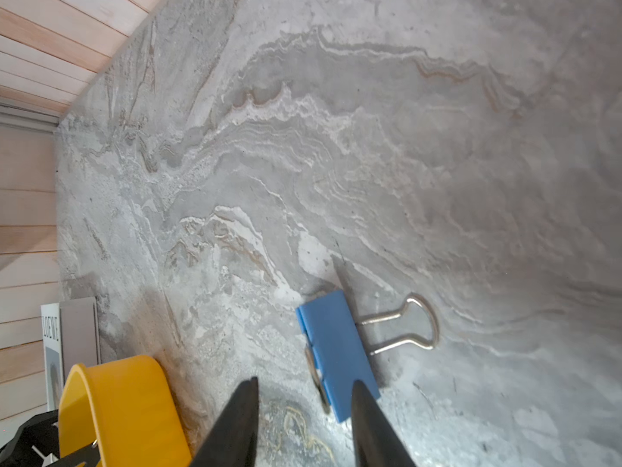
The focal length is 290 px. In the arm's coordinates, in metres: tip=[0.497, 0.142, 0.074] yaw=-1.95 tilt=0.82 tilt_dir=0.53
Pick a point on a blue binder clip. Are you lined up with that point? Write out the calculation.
Blue binder clip: pixel (336, 355)
Where the gripper would land if lowered vertically: (383, 343)
Offset right in the picture ≈ -0.014 m
Offset up in the picture ≈ -0.003 m
Picture right, in the arm's axes = (cos(yaw), sin(yaw)) = (cos(-1.95), sin(-1.95)) = (-0.370, -0.929)
Picture up, in the arm's axes = (-sin(yaw), cos(yaw)) = (0.929, -0.370)
Move = offset right · picture right + offset up · picture up = -0.014 · (-0.370, -0.929) + (-0.003) · (0.929, -0.370) = (0.002, 0.014) m
Target = tip + move = (0.497, 0.142) + (0.002, 0.014) = (0.499, 0.156) m
Distance to move = √(0.002² + 0.014²) = 0.014 m
Lined up (within 0.02 m)? 0.014 < 0.02, so yes
